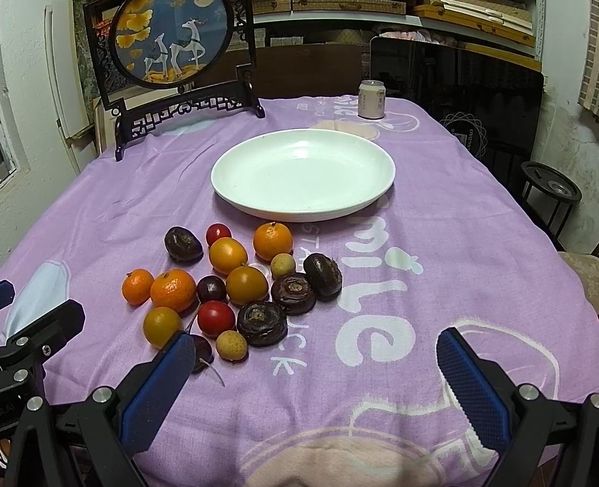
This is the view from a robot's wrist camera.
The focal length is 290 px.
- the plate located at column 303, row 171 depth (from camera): 42.9cm.
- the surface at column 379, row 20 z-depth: 103.0cm.
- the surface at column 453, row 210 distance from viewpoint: 34.3cm.
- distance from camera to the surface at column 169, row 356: 8.9cm.
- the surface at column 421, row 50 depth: 99.8cm.
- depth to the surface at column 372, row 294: 25.9cm.
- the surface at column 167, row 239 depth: 29.3cm.
